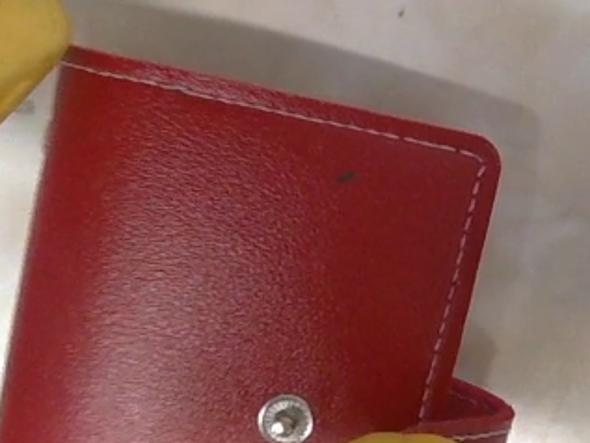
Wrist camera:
Question: Give the 3D distance separating the point at (40, 2) and the point at (341, 17). Answer in meters. Number only.
Answer: 0.049

Question: Give the 3D distance separating the card holder at (233, 281) and the point at (53, 349). Answer in meters. Number only.
Answer: 0.033

Question: Give the 3D distance separating the point at (134, 105) and the point at (496, 118). Answer in meters. Number only.
Answer: 0.061

Question: Give the 3D distance separating the point at (423, 330) and the point at (151, 153). Answer in meters. Number only.
Answer: 0.052

Question: Give me the depth of the point at (496, 118). Answer in meters. Number only.
Answer: 0.127

Question: i need the depth for the card holder at (233, 281)
Answer in meters. Number only.
Answer: 0.119

Question: If I'm looking through this camera, how far away is the point at (151, 153)? Answer in meters. Number only.
Answer: 0.121

Question: The point at (53, 349) — depth? Answer in meters. Number only.
Answer: 0.129

